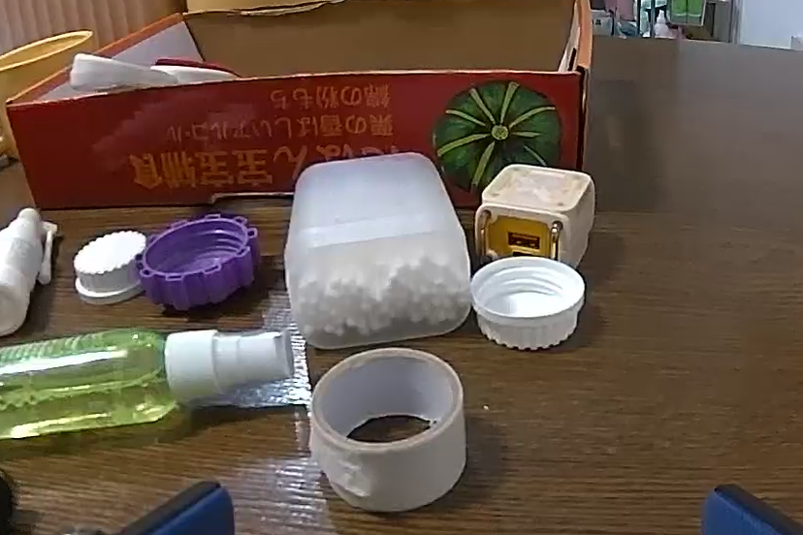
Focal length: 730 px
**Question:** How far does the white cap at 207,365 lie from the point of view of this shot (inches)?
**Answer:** 8.7

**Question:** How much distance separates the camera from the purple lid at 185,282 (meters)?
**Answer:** 0.269

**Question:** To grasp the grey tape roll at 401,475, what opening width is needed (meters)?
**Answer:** 0.041

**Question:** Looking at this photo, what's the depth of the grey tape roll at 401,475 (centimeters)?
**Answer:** 18.9

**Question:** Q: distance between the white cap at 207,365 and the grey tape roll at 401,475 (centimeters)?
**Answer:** 7.7

